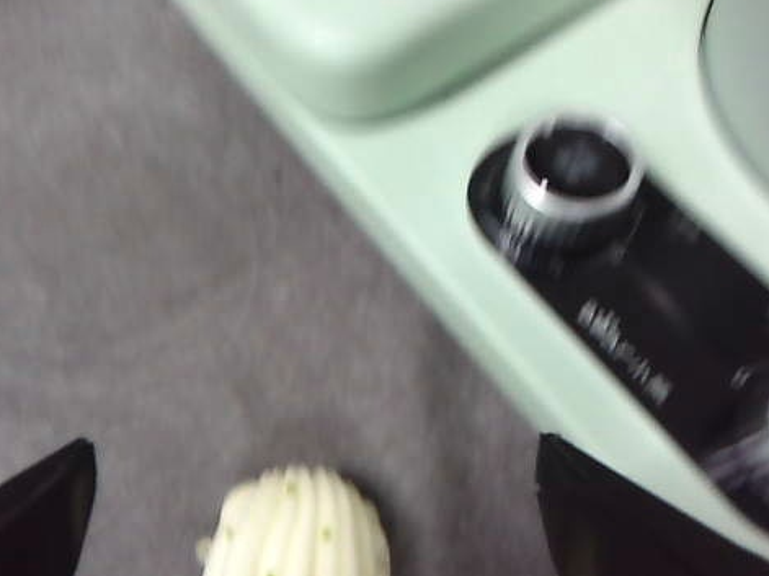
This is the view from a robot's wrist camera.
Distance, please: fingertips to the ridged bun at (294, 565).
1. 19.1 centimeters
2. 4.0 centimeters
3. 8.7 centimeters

3.

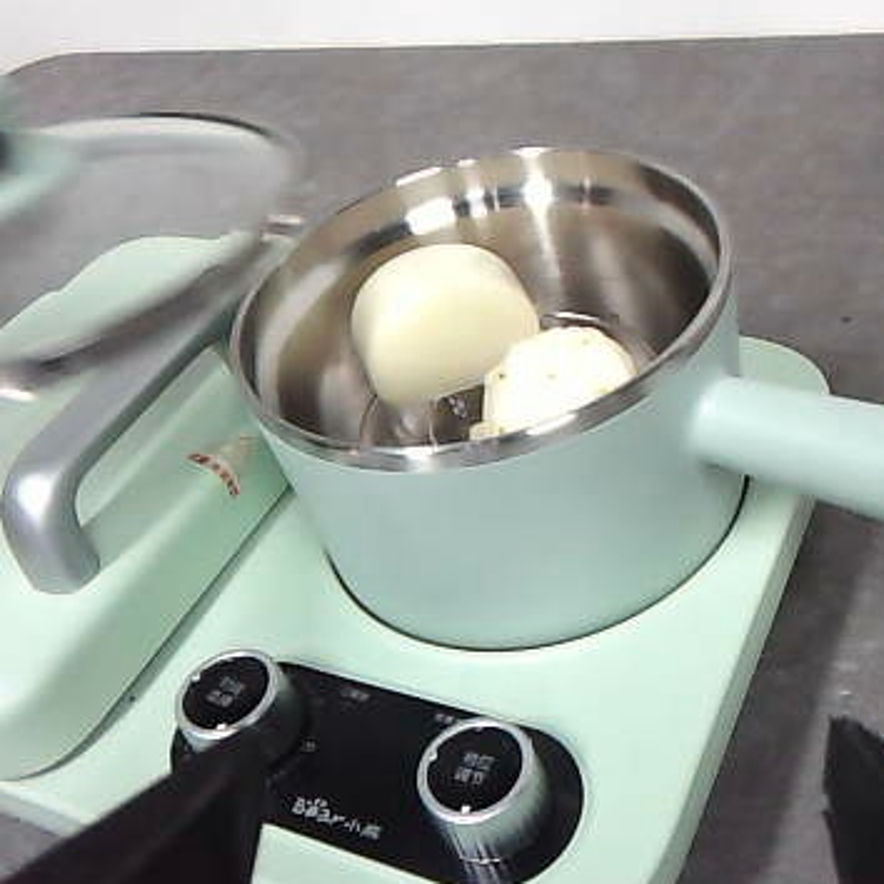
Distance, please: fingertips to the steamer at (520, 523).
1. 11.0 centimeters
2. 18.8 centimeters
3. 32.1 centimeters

2.

